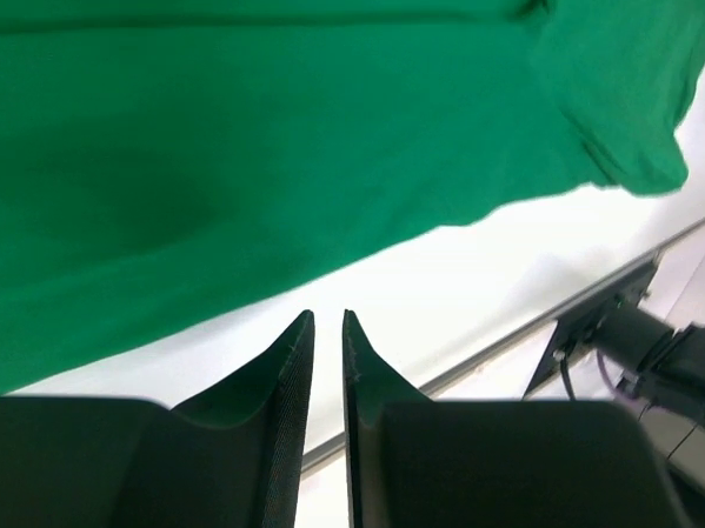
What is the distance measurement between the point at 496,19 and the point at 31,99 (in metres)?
0.17

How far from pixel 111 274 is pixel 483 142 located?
0.17m

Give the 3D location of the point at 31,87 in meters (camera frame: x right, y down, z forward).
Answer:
(-0.080, -0.044, 0.113)

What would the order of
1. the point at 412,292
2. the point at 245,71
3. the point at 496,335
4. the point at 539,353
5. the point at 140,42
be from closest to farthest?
the point at 140,42 → the point at 245,71 → the point at 412,292 → the point at 496,335 → the point at 539,353

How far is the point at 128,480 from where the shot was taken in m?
0.03

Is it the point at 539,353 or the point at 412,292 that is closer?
the point at 412,292

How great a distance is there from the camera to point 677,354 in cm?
42.3

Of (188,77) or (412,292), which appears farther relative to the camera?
(412,292)

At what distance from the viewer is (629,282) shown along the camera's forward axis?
49.1 cm

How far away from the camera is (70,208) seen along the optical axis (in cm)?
13.3

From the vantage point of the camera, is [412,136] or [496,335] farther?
[496,335]

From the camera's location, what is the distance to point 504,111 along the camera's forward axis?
0.733 ft

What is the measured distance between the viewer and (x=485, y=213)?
0.852 feet

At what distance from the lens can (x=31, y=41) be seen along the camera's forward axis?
0.357 feet

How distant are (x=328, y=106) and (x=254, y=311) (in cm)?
9.2

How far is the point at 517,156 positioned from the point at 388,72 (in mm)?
106

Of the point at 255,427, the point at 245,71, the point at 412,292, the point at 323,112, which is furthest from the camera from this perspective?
the point at 412,292

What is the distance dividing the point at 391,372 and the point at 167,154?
0.10 metres

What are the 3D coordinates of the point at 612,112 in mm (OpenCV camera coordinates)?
(151, -88, 268)

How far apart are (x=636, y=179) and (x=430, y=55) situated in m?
0.20

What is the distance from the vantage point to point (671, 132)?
1.021 feet

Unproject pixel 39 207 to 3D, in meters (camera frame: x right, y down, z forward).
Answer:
(-0.089, -0.016, 0.129)

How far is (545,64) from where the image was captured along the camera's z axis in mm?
223
